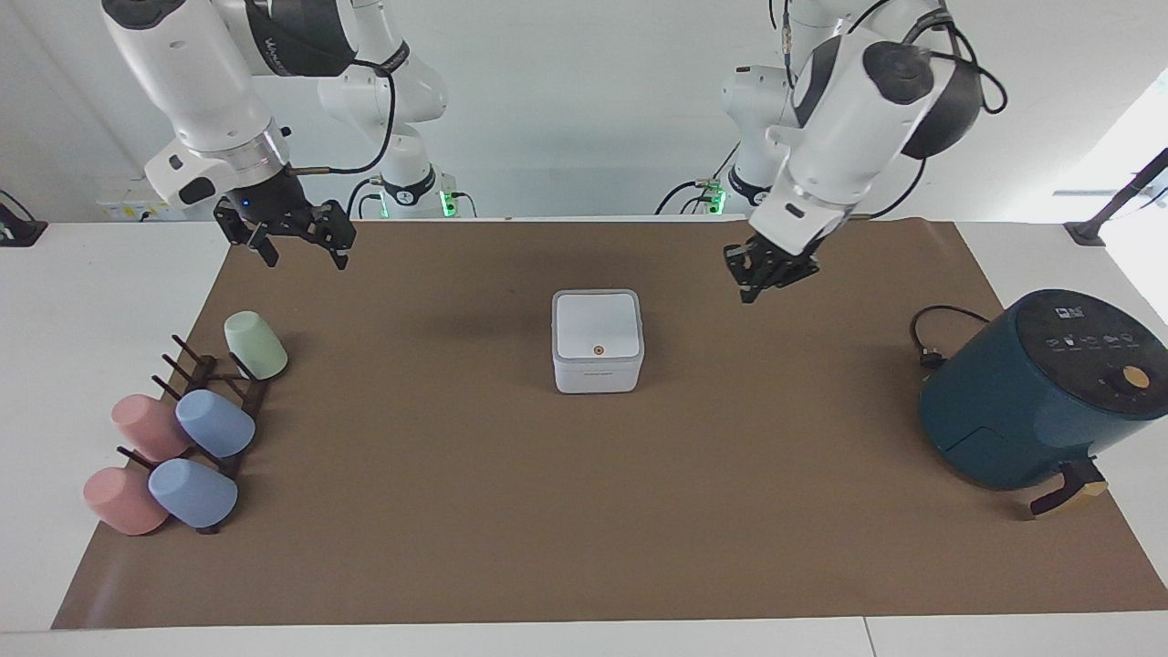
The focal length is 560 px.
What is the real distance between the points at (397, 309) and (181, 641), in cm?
59.8
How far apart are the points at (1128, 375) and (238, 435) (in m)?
1.257
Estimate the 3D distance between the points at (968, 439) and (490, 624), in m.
0.765
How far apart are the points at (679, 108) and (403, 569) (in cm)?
149.6
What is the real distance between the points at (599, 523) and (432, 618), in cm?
27.1
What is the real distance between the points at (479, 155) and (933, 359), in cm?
143.1
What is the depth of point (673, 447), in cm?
93.8
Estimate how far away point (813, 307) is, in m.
1.109
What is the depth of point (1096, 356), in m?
0.750
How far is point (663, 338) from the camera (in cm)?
106.9
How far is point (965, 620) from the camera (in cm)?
79.5
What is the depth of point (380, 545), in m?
0.837
